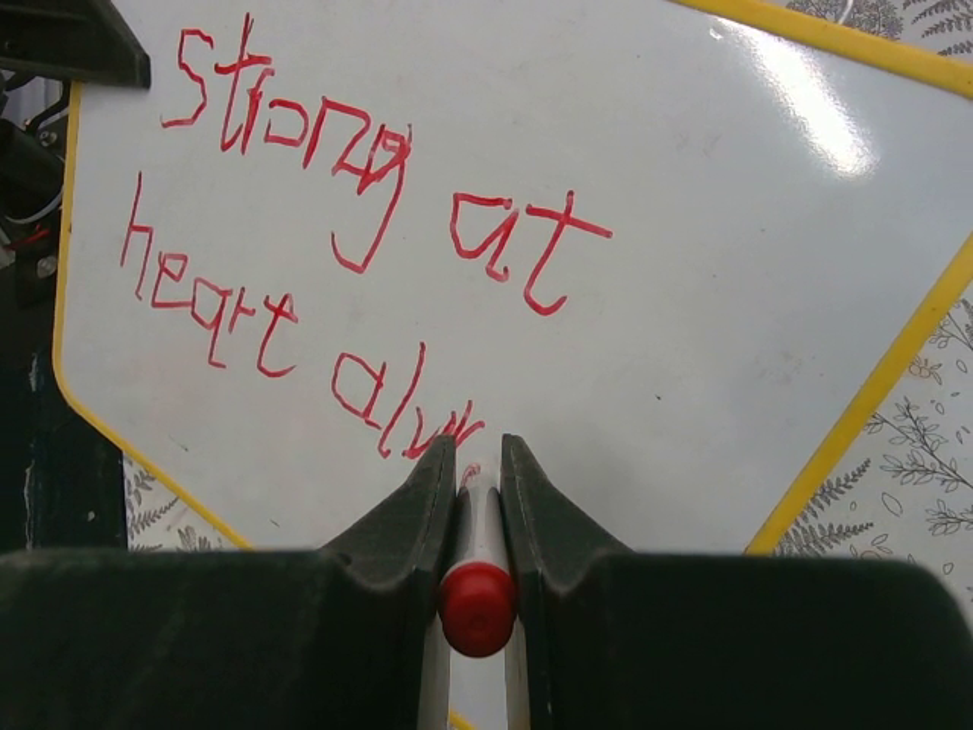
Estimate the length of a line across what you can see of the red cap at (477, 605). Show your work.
Real size ≈ 1.2 cm
Edges: (477, 561), (477, 657)
Apparent size = 657 − 561 = 96 px
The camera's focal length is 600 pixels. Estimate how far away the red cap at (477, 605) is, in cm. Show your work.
Distance = focal length × real size / apparent size = 600 × 1.2 / 96 = 7.5 cm
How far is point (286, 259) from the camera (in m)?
0.239
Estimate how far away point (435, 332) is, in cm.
21.5
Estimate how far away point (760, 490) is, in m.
0.180
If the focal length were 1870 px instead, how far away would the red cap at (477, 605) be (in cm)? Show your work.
Distance = focal length × real size / apparent size = 1870 × 1.2 / 96 = 23.4 cm
